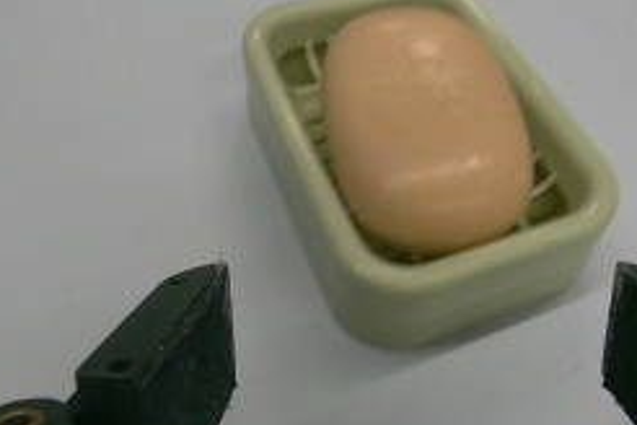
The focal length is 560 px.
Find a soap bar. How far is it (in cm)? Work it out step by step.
Pixel: (431, 146)
Edges: (331, 142), (521, 116)
Span in the image = √((521 - 331)² + (142 - 116)²) = 192 px
Real span ≈ 5.4 cm
Distance = focal length · real span / span in the image = 560 · 5.4 / 192 = 15.8 cm
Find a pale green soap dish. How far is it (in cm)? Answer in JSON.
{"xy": [407, 299], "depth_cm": 14.2}
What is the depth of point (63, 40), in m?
0.23
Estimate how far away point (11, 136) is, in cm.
20.2
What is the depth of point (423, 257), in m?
0.15
